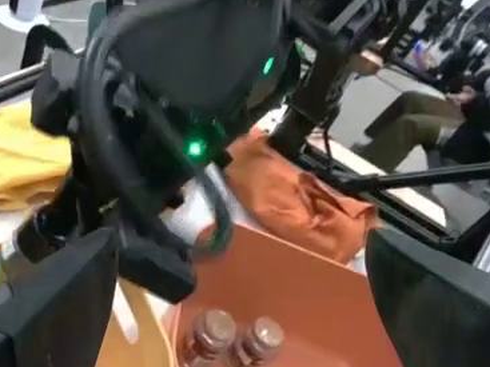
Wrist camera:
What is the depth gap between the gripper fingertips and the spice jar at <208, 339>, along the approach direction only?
8.6 inches.

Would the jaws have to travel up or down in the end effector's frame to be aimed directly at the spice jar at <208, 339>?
Down.

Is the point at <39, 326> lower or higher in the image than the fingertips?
Lower.

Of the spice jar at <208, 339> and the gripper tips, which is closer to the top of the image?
The gripper tips.

